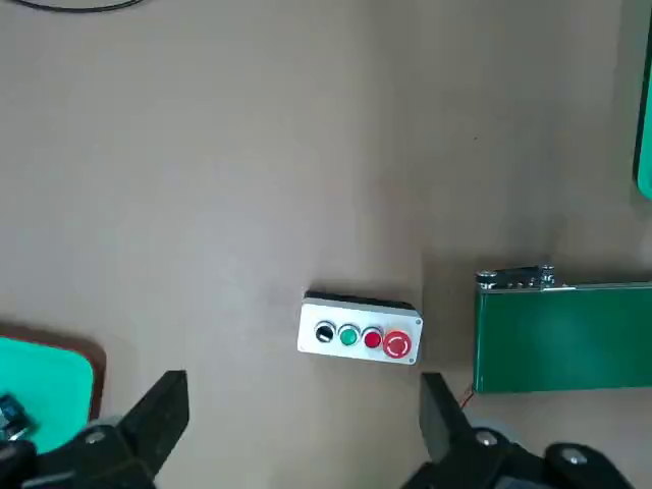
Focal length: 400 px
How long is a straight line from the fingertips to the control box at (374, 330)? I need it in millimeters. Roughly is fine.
399 millimeters
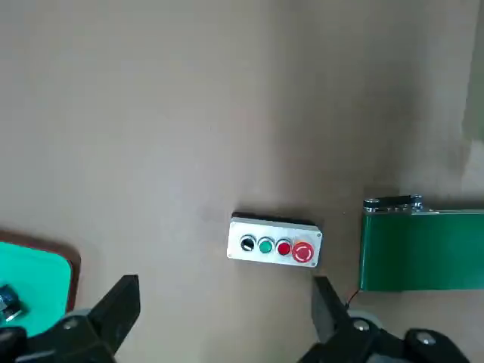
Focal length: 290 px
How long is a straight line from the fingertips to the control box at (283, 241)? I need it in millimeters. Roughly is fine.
386 millimeters
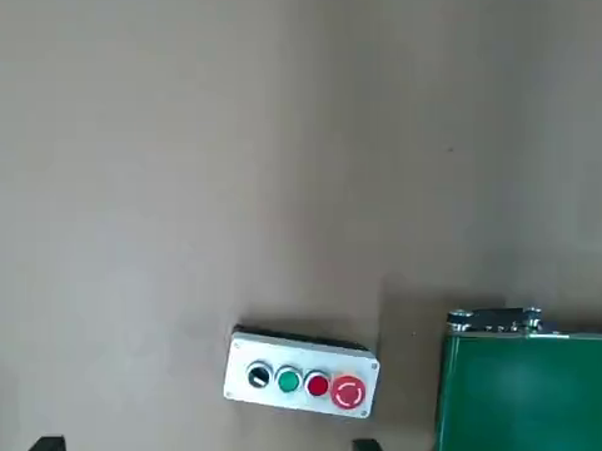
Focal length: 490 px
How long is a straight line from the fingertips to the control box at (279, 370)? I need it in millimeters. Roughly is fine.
391 millimeters
